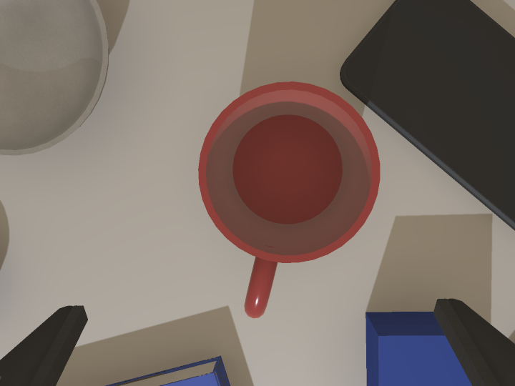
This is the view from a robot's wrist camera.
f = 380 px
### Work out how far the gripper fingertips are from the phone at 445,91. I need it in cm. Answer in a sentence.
From the fingertips, the distance to the phone at 445,91 comes to 17.6 cm.

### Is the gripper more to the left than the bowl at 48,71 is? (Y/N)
N

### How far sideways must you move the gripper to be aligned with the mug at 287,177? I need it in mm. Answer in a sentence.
Relative to the jaws, the side-to-side position of the mug at 287,177 is 18 mm right.

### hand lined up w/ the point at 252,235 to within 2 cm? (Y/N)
N

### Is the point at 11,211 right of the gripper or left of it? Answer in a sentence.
Relative to the end effector, the point at 11,211 falls on the left.

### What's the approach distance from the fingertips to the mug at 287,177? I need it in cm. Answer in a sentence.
The fingertips would draw level with the mug at 287,177 after a forward move of 13.3 cm.

